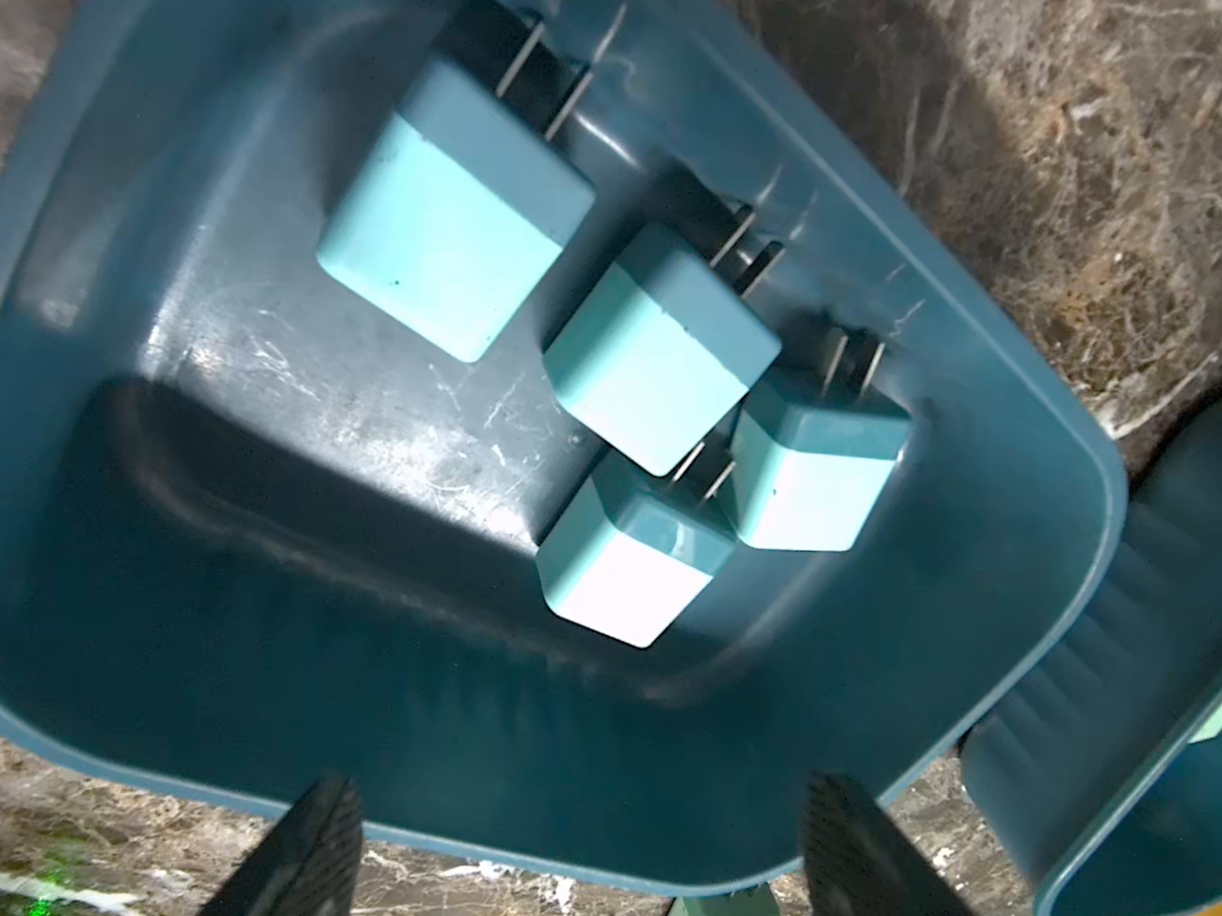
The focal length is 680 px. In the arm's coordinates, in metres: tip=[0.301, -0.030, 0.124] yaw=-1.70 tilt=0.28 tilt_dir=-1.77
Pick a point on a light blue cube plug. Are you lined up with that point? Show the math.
Light blue cube plug: pixel (457, 217)
Going straight down, the gripper lands at: (470, 434)
Gap right in the picture ≈ -0.002 m
Gap up in the picture ≈ 0.061 m
Picture right, in the arm's axes = (cos(yaw), sin(yaw)) = (cos(-1.70), sin(-1.70)) = (-0.129, -0.992)
Picture up, in the arm's axes = (-sin(yaw), cos(yaw)) = (0.992, -0.129)
Move = gap right × picture right + gap up × picture up = -0.002 × (-0.129, -0.992) + 0.061 × (0.992, -0.129) = (0.061, -0.006) m
Target = tip + move = (0.301, -0.030) + (0.061, -0.006) = (0.362, -0.036) m
Length of the move = √(0.061² + (-0.006)²) = 0.061 m
Lined up (within 0.02 m)? 0.061 ≥ 0.02, so no
